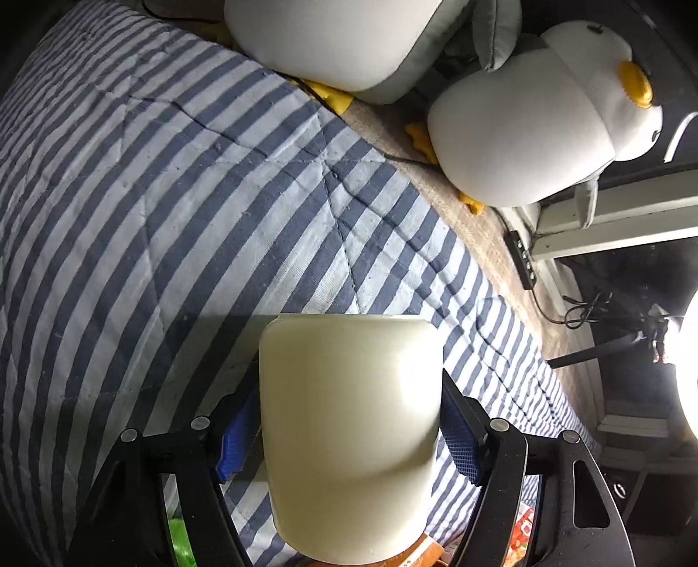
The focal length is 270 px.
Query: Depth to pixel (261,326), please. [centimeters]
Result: 12.3 cm.
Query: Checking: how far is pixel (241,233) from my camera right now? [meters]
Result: 0.120 m.
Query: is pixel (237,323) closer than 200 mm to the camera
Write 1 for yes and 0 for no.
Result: 1
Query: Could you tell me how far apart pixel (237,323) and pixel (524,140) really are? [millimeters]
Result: 182 mm.
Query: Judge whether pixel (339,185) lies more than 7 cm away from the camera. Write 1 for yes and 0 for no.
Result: 1
